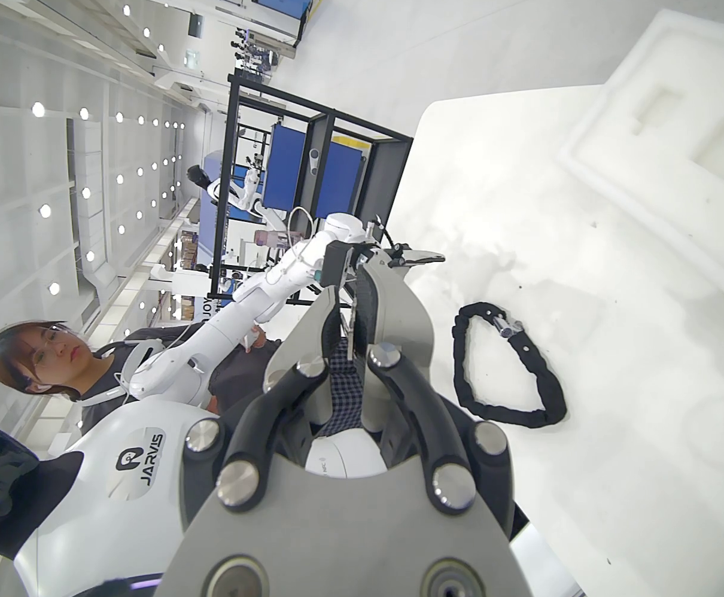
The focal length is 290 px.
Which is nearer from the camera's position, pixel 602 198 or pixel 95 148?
pixel 602 198

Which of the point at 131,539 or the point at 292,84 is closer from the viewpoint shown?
the point at 131,539

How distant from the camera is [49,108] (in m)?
3.149

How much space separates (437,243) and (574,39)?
107.0 cm

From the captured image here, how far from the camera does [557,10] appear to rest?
98.3 centimetres

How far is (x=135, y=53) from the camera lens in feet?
15.939

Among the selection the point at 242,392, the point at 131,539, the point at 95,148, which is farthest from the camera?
the point at 95,148

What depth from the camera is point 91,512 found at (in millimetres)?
292

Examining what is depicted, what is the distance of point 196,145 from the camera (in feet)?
19.352

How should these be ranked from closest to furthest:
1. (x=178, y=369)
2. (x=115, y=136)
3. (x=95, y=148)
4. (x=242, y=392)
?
(x=178, y=369)
(x=242, y=392)
(x=95, y=148)
(x=115, y=136)

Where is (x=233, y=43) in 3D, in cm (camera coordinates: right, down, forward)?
(-253.4, -501.0, 507.5)

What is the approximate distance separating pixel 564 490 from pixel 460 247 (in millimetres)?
441

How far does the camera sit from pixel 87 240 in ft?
14.464

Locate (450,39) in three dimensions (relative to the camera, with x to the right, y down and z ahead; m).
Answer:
(0.514, -1.505, 1.526)

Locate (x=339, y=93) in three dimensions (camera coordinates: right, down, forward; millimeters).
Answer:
(-270, -2313, 3060)

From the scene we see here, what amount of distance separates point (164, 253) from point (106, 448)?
6.716 metres

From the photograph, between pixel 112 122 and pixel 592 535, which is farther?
pixel 112 122

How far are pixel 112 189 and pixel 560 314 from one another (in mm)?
6785

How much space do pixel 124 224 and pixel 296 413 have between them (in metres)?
7.253

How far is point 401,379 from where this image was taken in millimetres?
79

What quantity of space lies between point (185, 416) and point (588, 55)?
1568mm

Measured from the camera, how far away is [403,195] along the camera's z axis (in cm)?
80.2

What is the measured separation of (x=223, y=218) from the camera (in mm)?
1037
